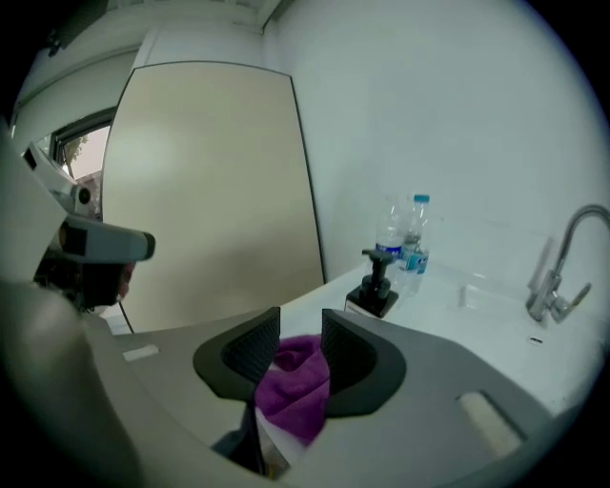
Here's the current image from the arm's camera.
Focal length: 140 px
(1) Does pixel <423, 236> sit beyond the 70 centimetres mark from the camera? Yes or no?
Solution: No.
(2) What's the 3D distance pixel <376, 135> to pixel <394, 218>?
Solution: 31.1 centimetres.
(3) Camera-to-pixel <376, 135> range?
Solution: 38.4 centimetres.
